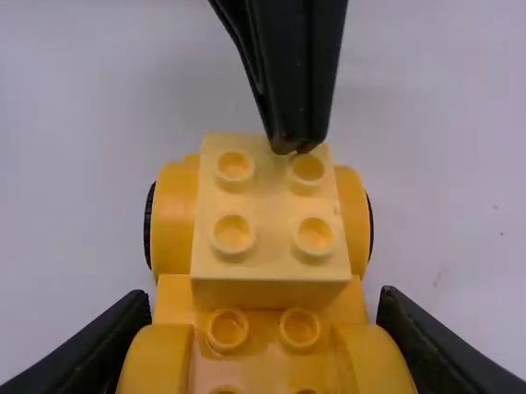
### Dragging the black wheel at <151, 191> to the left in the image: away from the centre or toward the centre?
Away from the centre

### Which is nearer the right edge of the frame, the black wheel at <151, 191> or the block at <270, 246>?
The block

